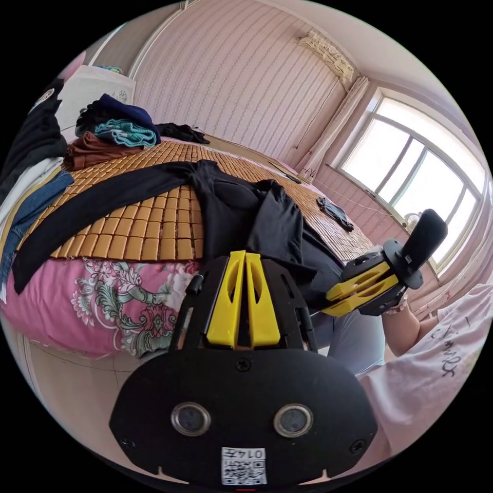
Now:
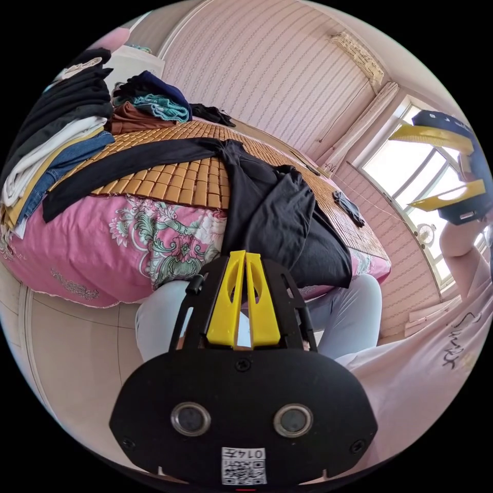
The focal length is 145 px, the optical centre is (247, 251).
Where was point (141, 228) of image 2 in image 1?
[104, 303]
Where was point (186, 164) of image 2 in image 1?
[151, 201]
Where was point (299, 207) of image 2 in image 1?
[286, 230]
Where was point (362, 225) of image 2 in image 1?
[351, 229]
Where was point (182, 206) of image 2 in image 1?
[146, 264]
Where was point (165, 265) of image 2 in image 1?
[141, 341]
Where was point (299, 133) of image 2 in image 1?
[275, 142]
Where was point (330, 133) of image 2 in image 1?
[305, 138]
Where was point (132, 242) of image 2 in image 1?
[98, 321]
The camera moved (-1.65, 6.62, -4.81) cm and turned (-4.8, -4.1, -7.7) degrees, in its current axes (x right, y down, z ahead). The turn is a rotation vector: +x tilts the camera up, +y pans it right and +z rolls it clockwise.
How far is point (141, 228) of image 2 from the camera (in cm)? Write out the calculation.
In image 1: (104, 303)
Lens distortion: too large to triangulate
Estimated depth ≈ 18.5 cm
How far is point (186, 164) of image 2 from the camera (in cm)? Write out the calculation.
In image 1: (151, 201)
Lens distortion: too large to triangulate
Estimated depth ≈ 31.8 cm
